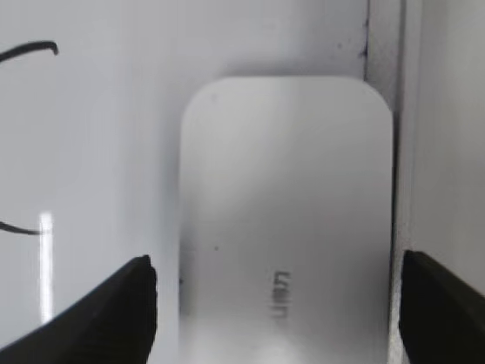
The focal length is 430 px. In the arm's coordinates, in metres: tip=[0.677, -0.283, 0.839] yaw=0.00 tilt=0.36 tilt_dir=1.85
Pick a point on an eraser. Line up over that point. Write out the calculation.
Eraser: pixel (283, 218)
Where the gripper would land: (285, 253)
Gap right in the image ≈ 0.002 m
Gap up in the image ≈ 0.018 m
Image right, in the arm's axes = (cos(yaw), sin(yaw)) = (cos(0.00), sin(0.00)) = (1.000, 0.000)
Image up, in the arm's axes = (-sin(yaw), cos(yaw)) = (0.000, 1.000)
Move = gap right · image right + gap up · image up = 0.002 · (1.000, 0.000) + 0.018 · (0.000, 1.000) = (0.002, 0.018) m
New position = tip + move = (0.677, -0.283) + (0.002, 0.018) = (0.679, -0.265) m
Length of the move = √(0.002² + 0.018²) = 0.018 m
Lined up before moving (within 0.02 m)? 0.018 < 0.02, so yes
